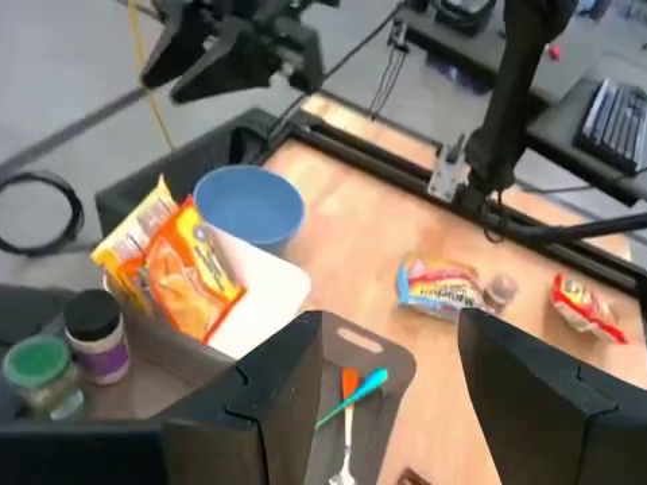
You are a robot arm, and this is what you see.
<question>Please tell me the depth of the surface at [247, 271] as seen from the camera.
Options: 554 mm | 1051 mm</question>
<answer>554 mm</answer>
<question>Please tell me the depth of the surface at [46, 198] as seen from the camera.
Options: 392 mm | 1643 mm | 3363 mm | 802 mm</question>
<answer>1643 mm</answer>
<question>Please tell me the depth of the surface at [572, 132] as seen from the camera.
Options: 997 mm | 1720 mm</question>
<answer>997 mm</answer>
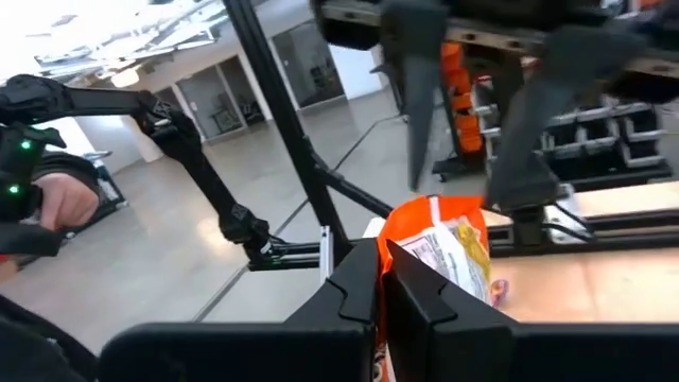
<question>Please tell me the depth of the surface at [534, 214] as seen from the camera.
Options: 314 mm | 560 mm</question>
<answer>560 mm</answer>
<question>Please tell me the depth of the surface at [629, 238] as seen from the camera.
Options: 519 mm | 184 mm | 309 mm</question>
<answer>519 mm</answer>
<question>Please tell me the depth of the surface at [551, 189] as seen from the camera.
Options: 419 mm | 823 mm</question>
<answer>419 mm</answer>
